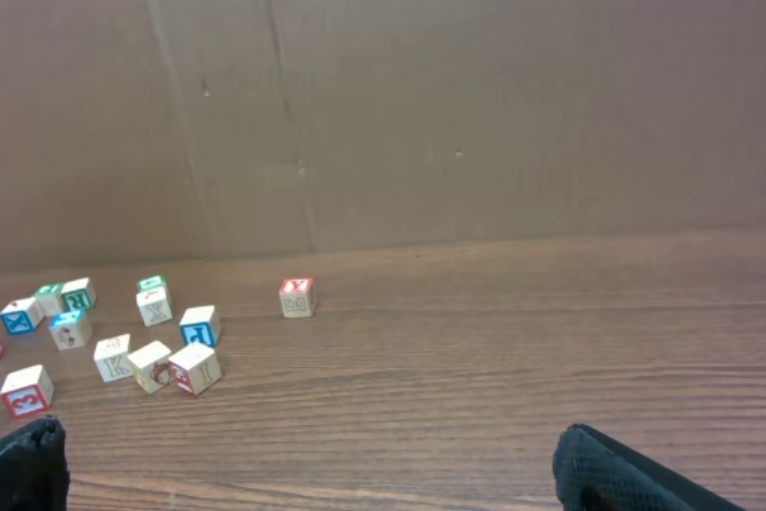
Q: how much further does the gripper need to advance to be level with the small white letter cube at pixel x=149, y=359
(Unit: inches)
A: 11.1
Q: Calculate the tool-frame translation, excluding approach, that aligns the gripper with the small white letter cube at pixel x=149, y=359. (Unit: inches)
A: left: 6.1; down: 7.0
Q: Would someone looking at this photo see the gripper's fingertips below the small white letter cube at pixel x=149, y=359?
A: yes
